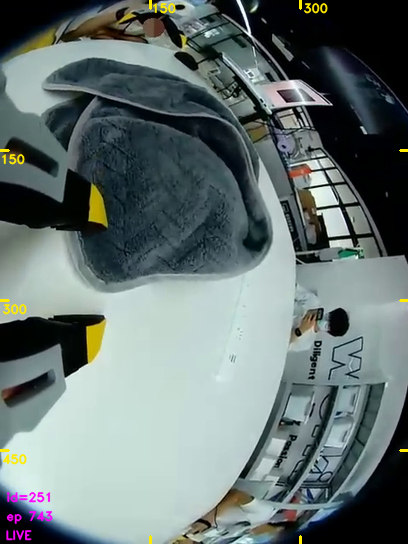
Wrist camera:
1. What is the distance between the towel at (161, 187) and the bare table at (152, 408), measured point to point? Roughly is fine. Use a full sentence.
The straight-line distance between the towel at (161, 187) and the bare table at (152, 408) is 0.21 meters.
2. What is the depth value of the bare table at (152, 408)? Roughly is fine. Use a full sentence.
In this image, the depth of the bare table at (152, 408) is roughly 0.15 meters.
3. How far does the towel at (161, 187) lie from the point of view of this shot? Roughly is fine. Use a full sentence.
The distance from the camera to the towel at (161, 187) is 0.13 meters.
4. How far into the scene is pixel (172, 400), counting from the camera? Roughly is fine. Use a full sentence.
The distance from the camera to pixel (172, 400) is 0.17 meters.
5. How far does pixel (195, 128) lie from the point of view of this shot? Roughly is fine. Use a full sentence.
Looking through the camera, pixel (195, 128) is about 0.15 meters away.
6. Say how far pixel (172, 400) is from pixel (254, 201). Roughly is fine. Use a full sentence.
The 3D distance between pixel (172, 400) and pixel (254, 201) comes to 0.28 meters.
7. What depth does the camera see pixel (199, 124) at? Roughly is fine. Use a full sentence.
Pixel (199, 124) lies at roughly 0.15 meters from the camera.
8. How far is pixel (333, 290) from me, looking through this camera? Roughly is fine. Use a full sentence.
Measured from the camera, pixel (333, 290) is 1.81 meters away.
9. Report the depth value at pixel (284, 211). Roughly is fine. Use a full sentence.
Pixel (284, 211) is at a depth of 1.87 meters.
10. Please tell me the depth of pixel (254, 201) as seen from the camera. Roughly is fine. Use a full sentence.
The camera depth at pixel (254, 201) is 0.23 meters.
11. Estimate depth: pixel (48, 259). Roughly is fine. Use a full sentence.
Seen from the camera, pixel (48, 259) lies at a depth of 0.10 meters.
